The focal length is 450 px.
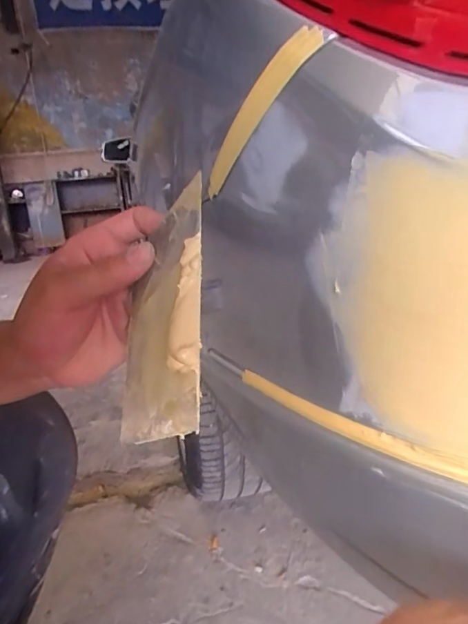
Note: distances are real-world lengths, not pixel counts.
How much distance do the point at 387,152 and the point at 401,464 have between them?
0.588 feet

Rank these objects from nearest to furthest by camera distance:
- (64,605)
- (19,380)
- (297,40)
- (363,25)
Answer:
(363,25) < (297,40) < (19,380) < (64,605)

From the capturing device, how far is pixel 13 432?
0.423 meters

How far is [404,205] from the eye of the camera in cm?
23.4

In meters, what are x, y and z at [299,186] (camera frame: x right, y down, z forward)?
(0.042, -0.081, 0.295)

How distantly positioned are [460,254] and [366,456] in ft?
0.475

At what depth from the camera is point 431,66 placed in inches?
9.10

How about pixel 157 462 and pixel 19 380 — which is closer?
pixel 19 380

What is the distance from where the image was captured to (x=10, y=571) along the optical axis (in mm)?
405

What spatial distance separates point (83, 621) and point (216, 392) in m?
0.437

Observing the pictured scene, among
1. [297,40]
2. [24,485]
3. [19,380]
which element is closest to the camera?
[297,40]

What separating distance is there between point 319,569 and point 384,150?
75.2 cm

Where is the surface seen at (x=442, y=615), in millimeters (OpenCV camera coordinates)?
(98, 143, 215)

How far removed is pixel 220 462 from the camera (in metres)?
0.791

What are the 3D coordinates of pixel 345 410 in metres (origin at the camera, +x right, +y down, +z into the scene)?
(0.075, 0.066, 0.307)

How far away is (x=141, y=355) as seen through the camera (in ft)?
0.873

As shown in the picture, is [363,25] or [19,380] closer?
[363,25]

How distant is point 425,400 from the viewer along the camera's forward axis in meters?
0.249

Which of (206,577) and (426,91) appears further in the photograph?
(206,577)

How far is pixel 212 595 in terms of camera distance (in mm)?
758

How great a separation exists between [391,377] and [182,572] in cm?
72.0

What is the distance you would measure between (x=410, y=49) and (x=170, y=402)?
0.721 feet

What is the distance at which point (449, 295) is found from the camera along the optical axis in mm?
226
